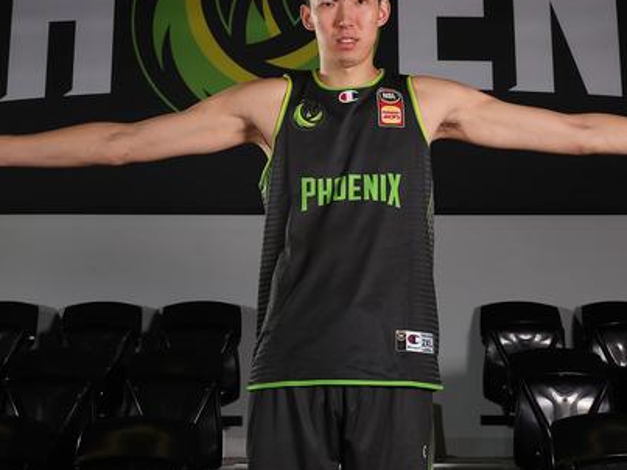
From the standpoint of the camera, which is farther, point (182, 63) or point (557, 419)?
point (182, 63)

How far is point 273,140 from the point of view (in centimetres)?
247

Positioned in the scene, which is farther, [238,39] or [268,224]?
[238,39]

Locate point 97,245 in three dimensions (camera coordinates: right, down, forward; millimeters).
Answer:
(-1343, 62, 6860)

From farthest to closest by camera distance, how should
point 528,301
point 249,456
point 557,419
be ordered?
point 528,301 > point 557,419 > point 249,456

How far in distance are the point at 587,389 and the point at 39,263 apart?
359cm

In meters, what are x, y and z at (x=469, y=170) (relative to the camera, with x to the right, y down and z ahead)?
(0.96, -0.40, 6.77)

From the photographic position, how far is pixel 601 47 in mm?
6900

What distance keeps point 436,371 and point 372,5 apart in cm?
81

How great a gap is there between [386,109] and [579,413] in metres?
2.70

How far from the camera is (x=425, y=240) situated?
2.37 m

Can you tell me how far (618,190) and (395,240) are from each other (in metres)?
4.76

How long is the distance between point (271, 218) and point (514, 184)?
15.0ft

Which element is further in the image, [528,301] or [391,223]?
[528,301]

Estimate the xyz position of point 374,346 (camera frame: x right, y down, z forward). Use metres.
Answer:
(0.12, 0.23, 2.25)

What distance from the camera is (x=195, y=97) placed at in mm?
6853

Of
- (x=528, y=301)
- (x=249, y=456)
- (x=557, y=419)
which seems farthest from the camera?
(x=528, y=301)

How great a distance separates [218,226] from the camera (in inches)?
270

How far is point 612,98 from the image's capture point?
683cm

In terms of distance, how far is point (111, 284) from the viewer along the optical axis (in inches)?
270

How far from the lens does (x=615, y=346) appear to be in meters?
6.02

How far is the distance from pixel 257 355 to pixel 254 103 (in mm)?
581

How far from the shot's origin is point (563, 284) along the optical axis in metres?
6.80
